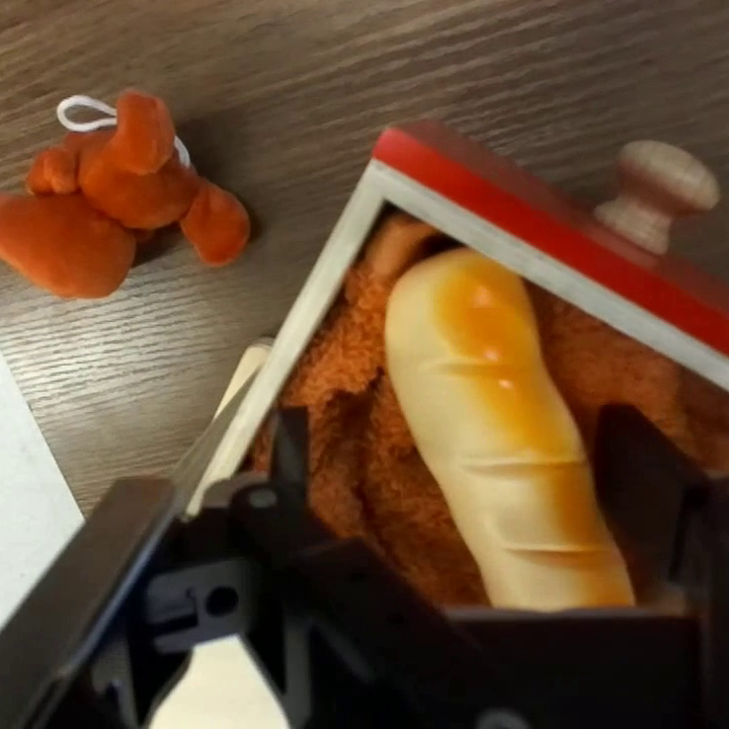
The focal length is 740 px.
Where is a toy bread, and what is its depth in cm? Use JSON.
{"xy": [499, 406], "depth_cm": 14.5}
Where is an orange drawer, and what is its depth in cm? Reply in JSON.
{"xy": [599, 293], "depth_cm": 13.3}
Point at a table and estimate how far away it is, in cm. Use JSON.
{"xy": [599, 60], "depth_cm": 19.9}
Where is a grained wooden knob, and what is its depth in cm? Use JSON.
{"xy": [661, 187], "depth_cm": 15.6}
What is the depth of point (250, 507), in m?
0.118
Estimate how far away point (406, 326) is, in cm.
15.1
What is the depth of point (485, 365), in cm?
14.4
